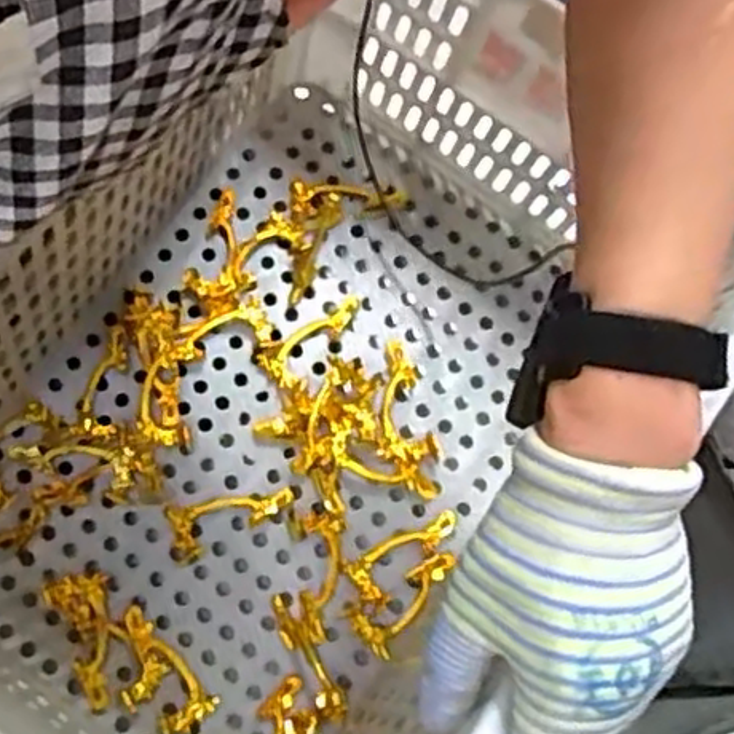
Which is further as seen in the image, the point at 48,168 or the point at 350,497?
the point at 350,497

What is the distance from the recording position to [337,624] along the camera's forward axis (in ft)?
2.180

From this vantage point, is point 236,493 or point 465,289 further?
point 465,289

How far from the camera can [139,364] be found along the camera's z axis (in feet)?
2.265

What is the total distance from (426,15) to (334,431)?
283mm

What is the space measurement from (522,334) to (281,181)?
0.704ft

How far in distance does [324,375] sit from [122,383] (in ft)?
0.481

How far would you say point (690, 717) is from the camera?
56.2 cm

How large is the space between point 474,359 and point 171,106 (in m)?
0.430

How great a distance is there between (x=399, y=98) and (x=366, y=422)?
0.244 metres

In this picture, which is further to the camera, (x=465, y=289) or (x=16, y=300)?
(x=465, y=289)

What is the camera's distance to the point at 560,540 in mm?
393

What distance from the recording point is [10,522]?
2.123ft

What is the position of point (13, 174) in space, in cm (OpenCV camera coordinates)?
(-11.8, -6.5, 32.1)

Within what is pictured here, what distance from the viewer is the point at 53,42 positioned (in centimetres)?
26.9

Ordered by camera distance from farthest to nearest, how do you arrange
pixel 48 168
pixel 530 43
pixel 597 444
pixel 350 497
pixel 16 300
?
1. pixel 350 497
2. pixel 530 43
3. pixel 16 300
4. pixel 597 444
5. pixel 48 168

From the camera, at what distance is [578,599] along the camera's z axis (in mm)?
385

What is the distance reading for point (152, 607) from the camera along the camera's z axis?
0.653 meters

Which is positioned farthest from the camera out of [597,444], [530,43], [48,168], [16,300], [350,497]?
[350,497]

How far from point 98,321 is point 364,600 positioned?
0.274 metres

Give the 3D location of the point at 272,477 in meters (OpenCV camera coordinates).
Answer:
(-0.068, 0.079, 0.695)

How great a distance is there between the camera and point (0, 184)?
1.070ft

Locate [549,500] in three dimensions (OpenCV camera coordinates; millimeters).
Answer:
(70, 52, 396)
